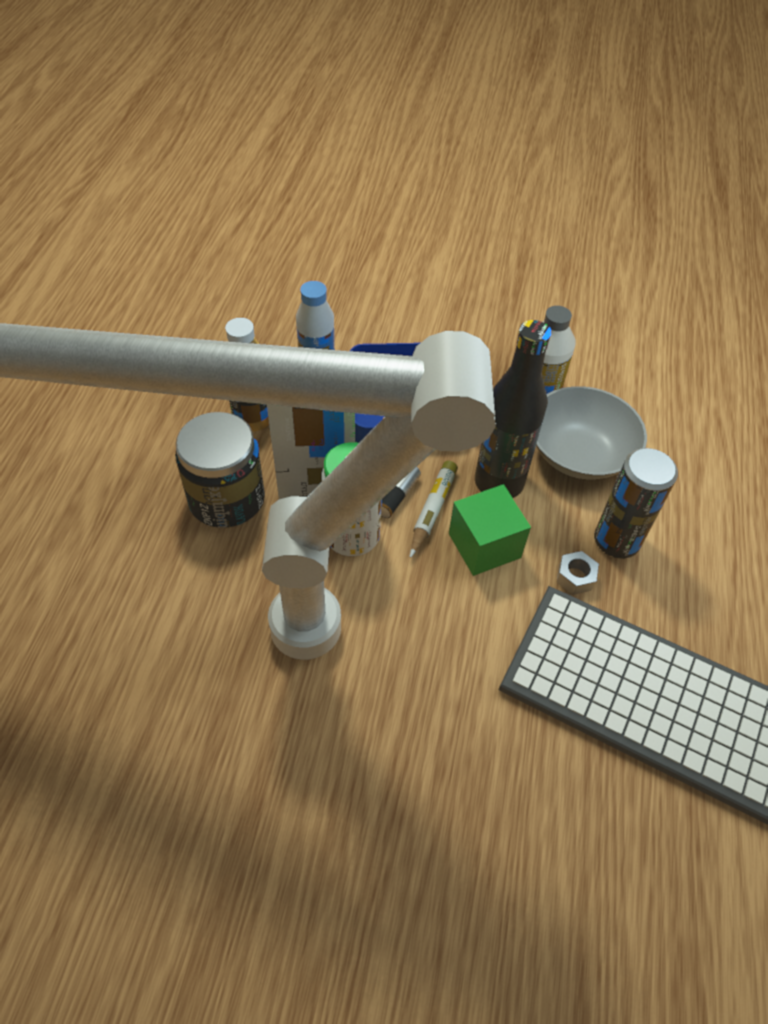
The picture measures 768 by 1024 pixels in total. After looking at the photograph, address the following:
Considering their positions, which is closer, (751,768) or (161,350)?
(161,350)

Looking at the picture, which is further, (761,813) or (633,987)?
(761,813)

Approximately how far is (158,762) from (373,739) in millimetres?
201

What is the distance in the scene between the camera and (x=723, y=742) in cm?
76.5

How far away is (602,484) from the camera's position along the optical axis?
962 millimetres

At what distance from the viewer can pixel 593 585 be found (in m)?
0.867

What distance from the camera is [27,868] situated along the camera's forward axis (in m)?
0.699

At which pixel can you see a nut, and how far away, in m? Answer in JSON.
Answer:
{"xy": [582, 565], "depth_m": 0.883}

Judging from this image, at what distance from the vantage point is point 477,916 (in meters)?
0.688

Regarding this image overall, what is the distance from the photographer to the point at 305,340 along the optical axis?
3.231 ft

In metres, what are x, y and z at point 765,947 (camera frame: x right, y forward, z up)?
(0.319, 0.681, -0.364)

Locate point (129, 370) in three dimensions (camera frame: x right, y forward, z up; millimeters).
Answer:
(-186, 596, 104)

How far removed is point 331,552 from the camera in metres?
0.895

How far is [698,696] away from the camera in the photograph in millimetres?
791

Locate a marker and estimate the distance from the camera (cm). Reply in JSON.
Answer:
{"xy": [433, 504], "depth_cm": 91.4}

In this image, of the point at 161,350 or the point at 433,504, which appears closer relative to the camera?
the point at 161,350

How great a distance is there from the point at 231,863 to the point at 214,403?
1.789ft

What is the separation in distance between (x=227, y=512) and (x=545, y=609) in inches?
13.91

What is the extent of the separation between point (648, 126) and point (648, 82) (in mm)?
157
